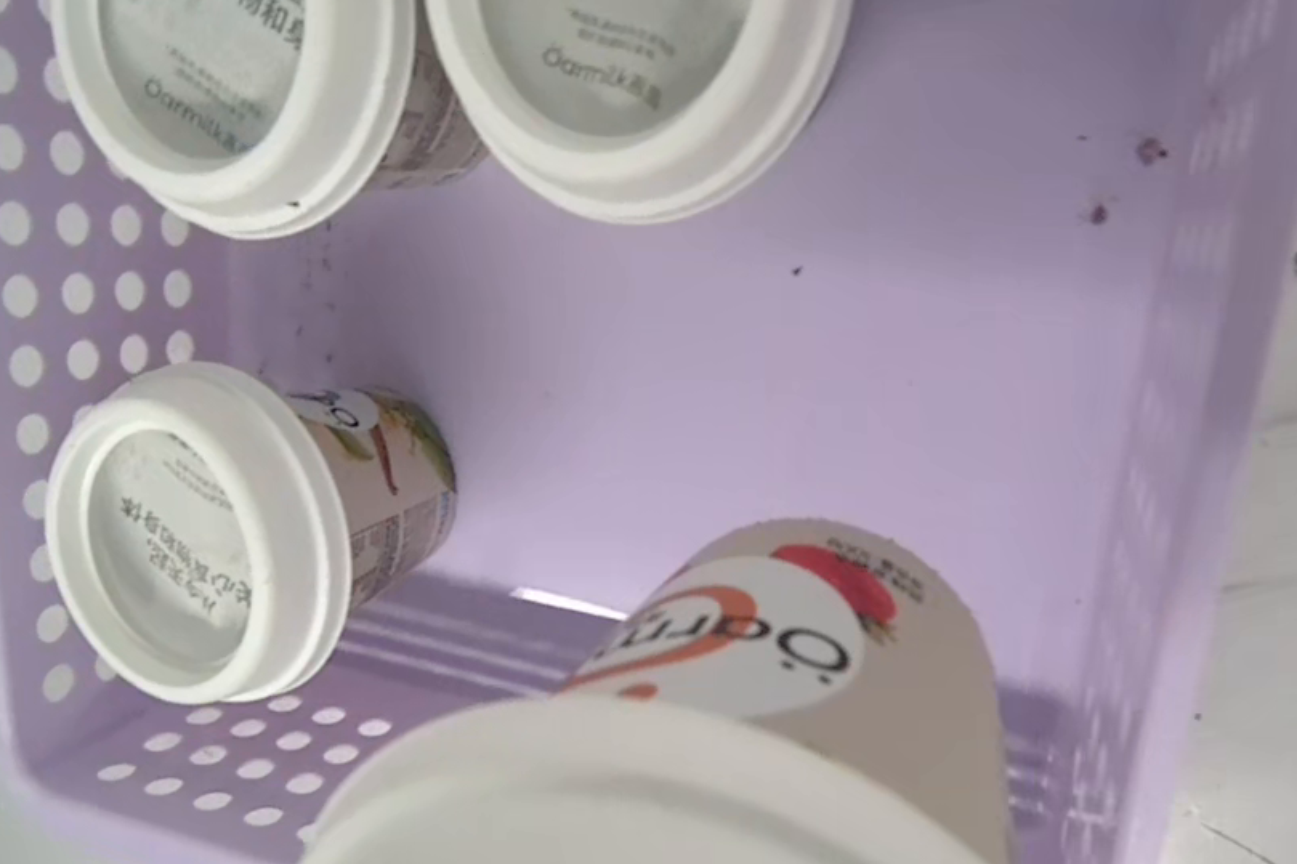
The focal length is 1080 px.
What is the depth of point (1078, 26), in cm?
21.5
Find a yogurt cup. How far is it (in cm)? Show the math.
Position in the image: (249, 508)
Opposite edges: (215, 700), (270, 388)
Apparent size = sqrt((270 - 215)^2 + (700 - 388)^2) = 317 px
Real size: about 6.3 cm
Depth = focal length * real size / apparent size = 1080 * 6.3 / 317 = 21.5 cm
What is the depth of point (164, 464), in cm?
23.4
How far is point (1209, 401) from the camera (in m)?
0.15
